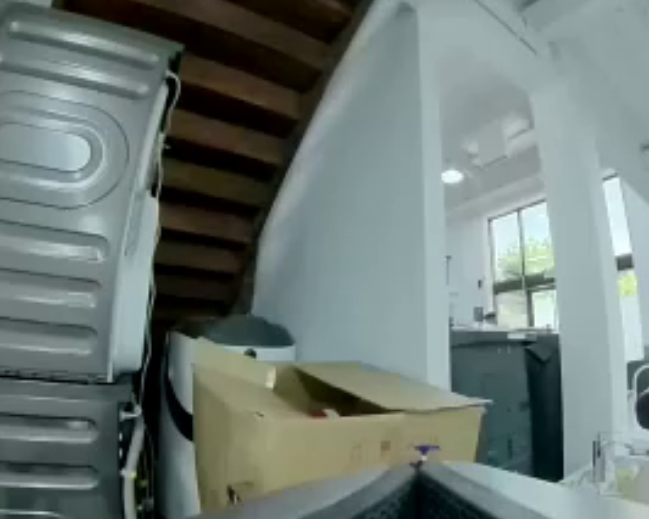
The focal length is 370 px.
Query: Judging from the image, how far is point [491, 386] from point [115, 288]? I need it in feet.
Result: around 4.2 feet
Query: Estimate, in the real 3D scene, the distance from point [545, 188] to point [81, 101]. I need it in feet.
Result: around 6.2 feet
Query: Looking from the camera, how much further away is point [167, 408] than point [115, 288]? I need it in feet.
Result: around 2.2 feet
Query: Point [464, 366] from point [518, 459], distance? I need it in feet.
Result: around 1.7 feet
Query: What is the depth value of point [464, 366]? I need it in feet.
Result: around 4.0 feet
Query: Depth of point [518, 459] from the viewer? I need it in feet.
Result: around 4.1 feet
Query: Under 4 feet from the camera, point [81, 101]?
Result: yes
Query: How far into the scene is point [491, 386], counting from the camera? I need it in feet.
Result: around 4.2 feet
